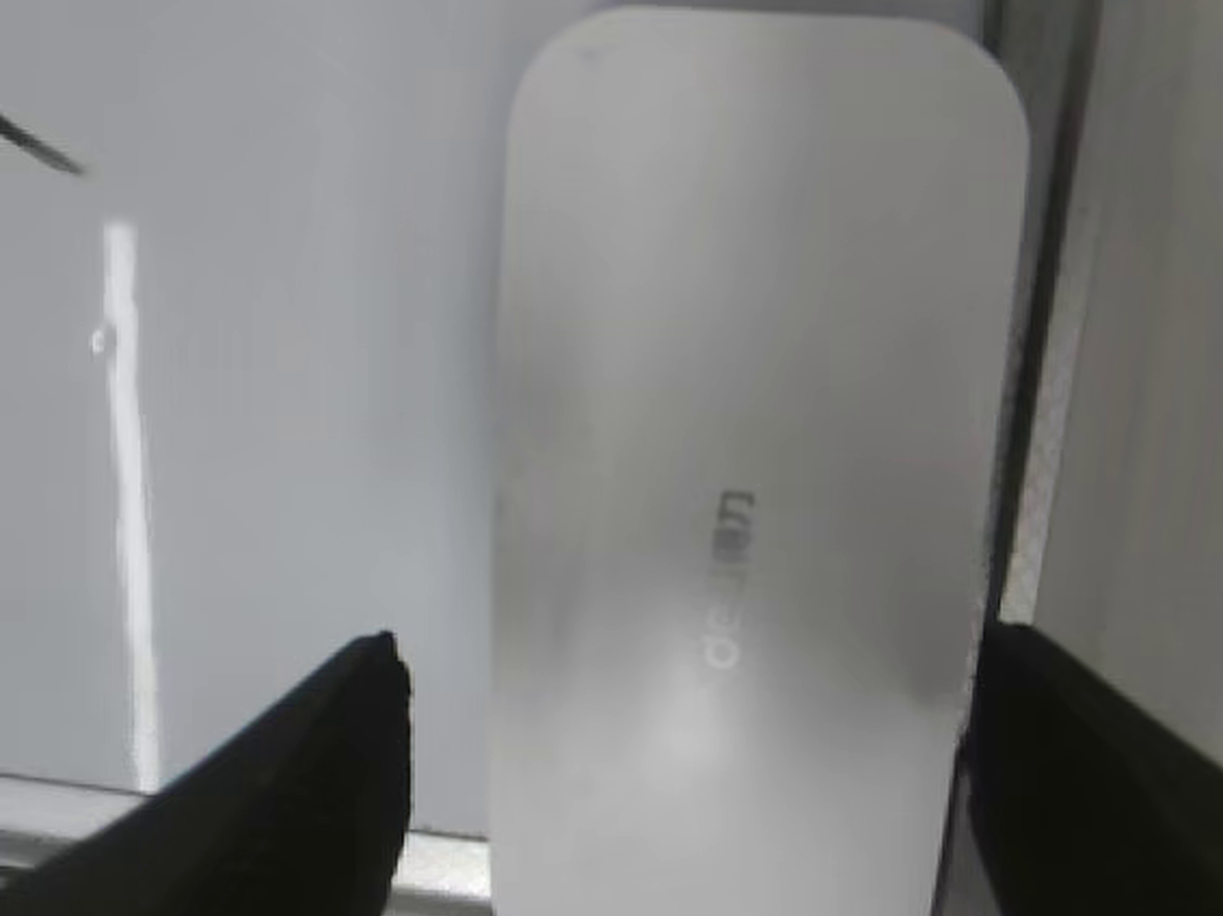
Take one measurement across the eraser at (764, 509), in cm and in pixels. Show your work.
True size ≈ 6.3 cm
Opposite edges: (496, 490), (987, 525)
Apparent size = √((987 - 496)² + (525 - 490)²) = 492 px
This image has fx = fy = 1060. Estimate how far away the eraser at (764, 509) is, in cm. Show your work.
Distance from the camera = focal length · true size / apparent size = 1060 · 6.3 / 492 = 13.6 cm
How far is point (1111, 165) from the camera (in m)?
0.157
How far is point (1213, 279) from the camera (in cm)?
15.8
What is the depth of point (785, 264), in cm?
12.9
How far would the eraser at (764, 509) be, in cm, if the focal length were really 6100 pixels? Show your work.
Distance from the camera = focal length · true size / apparent size = 6100 · 6.3 / 492 = 78.1 cm
